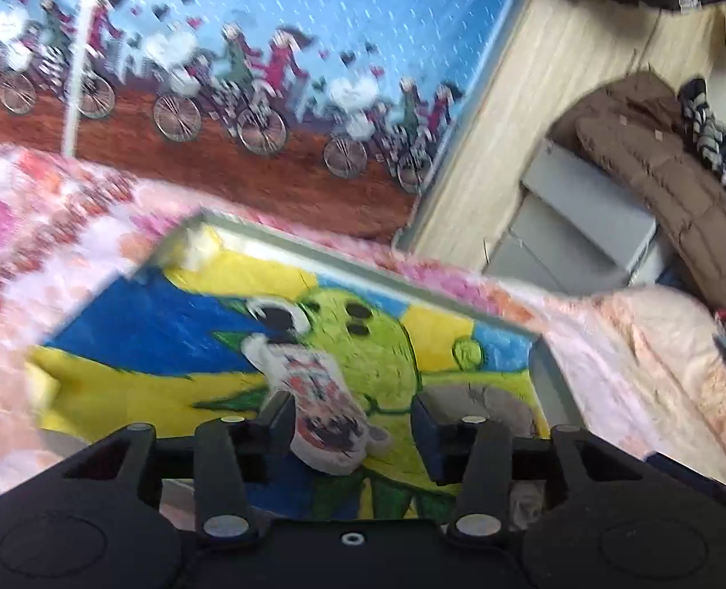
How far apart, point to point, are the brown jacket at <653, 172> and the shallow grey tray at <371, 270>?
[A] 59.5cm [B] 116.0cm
[A]
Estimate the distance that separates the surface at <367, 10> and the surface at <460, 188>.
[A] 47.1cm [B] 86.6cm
[A]
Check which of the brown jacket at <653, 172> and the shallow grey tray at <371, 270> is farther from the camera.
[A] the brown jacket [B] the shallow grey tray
[A]
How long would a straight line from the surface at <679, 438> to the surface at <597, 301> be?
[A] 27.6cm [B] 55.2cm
[A]
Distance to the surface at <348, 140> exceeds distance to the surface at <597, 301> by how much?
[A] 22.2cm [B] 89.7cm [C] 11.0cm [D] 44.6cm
[A]
